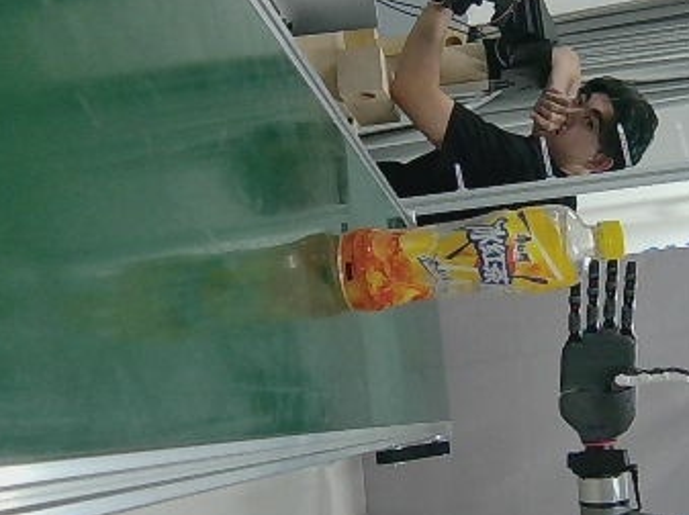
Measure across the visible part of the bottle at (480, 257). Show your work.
Actual span ≈ 6.0 cm
Edges: (476, 216), (485, 291)
Span in pixels = √((485 − 476)² + (291 − 216)²) = 76 px
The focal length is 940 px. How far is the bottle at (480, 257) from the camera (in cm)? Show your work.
Distance from the camera = focal length × actual span / span in pixels = 940 × 6.0 / 76 = 74.2 cm
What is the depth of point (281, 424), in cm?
49.1
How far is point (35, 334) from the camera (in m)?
0.26
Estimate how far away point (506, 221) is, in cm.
75.2
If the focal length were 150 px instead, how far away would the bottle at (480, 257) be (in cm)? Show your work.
Distance from the camera = focal length × actual span / span in pixels = 150 × 6.0 / 76 = 11.8 cm
